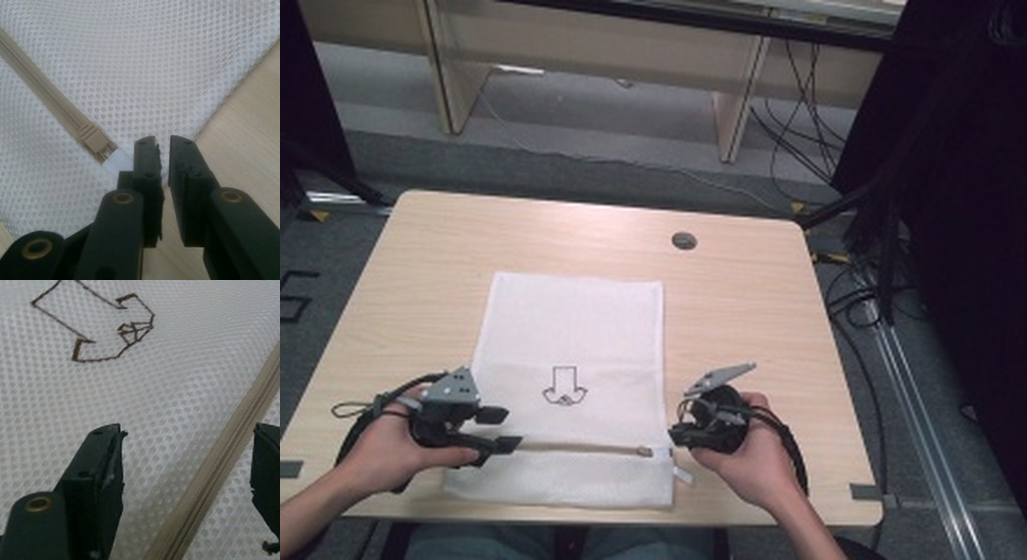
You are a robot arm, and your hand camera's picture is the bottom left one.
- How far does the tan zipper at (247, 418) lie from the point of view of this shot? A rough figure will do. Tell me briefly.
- Somewhere near 154 millimetres.
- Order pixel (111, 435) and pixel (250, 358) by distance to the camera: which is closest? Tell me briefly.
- Pixel (111, 435) sits closer.
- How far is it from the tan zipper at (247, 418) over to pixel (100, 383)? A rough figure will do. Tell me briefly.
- Somewhere around 77 millimetres.
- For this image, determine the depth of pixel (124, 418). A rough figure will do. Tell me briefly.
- Its depth is about 154 millimetres.
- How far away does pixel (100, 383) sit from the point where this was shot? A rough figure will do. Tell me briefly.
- Approximately 167 millimetres.
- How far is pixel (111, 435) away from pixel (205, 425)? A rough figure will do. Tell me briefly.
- I get 68 millimetres.
